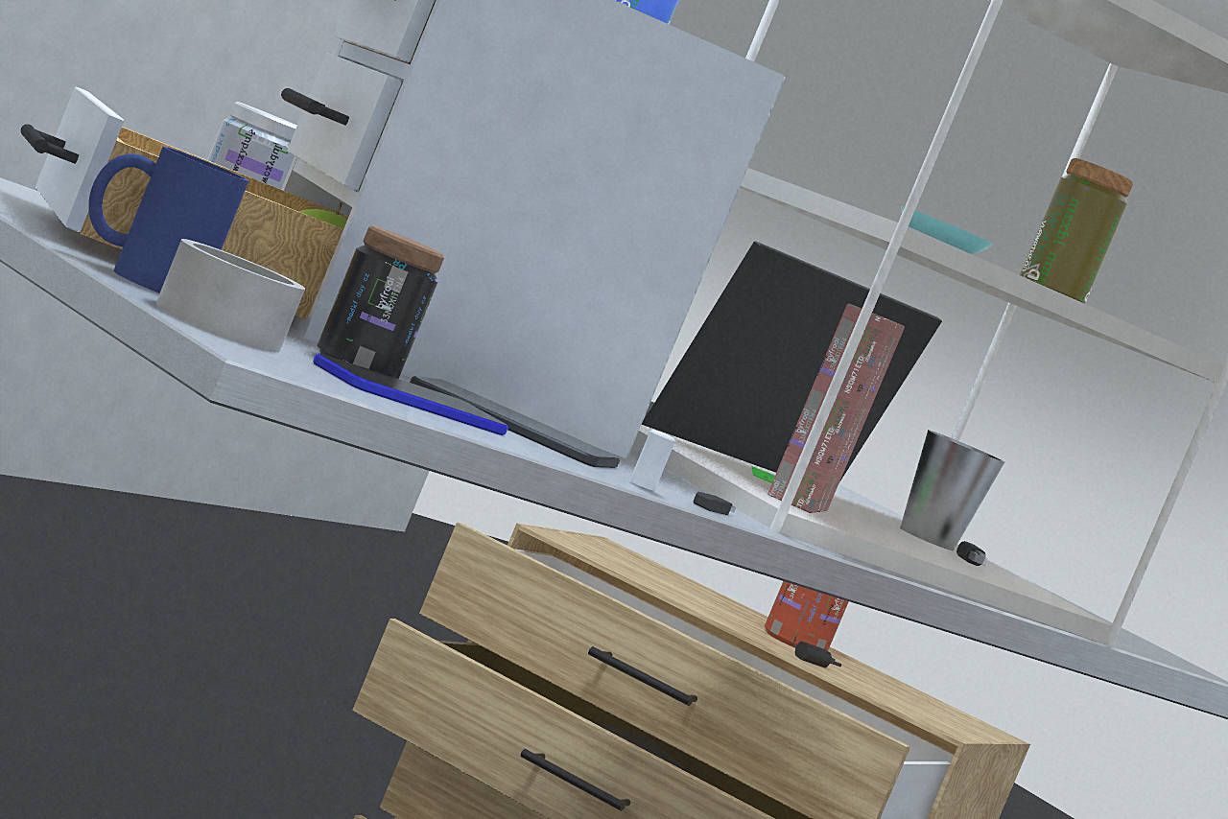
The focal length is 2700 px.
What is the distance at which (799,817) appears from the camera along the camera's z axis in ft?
10.646

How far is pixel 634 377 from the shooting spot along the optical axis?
7.094 feet

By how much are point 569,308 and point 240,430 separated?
463.8cm

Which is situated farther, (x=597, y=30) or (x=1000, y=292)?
(x=1000, y=292)

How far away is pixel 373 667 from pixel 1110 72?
1228mm

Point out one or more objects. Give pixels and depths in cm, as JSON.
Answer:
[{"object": "plug", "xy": [713, 503], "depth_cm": 203.1}, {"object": "cylinder", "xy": [652, 460], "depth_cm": 199.1}]

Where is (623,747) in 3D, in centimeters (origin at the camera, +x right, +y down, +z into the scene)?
(1.0, 38.6, 308.3)

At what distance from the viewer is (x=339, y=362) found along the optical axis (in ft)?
6.274

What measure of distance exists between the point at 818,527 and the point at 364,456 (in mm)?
5164

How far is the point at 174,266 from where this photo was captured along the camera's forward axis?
73.99 inches

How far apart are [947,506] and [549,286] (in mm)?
451

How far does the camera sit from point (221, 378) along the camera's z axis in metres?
1.736

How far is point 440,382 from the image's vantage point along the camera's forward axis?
6.823 ft

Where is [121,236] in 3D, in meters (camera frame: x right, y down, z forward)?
(-0.361, -0.127, 1.982)

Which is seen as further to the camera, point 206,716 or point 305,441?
point 305,441

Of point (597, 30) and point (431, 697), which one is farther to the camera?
point (431, 697)

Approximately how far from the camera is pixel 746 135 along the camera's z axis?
2.150 metres

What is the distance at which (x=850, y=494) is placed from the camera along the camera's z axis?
2.780m
